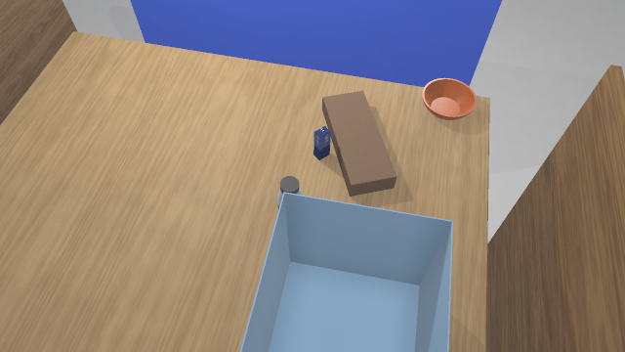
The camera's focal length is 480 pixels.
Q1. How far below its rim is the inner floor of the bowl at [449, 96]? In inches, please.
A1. approximately 1.3 in

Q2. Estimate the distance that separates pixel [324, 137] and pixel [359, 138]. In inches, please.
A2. approximately 2.9 in

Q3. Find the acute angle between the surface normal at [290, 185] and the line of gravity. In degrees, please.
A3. approximately 1°

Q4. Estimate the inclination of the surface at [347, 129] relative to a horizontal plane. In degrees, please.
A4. approximately 0°

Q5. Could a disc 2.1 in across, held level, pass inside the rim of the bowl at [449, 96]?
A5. yes

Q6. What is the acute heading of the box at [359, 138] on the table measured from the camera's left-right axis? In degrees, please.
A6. approximately 77°

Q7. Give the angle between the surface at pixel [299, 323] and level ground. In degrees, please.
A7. approximately 0°

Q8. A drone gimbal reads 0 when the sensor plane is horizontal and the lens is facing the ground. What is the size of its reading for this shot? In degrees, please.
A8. approximately 35°

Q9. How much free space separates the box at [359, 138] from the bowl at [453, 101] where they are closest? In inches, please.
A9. approximately 4.5 in

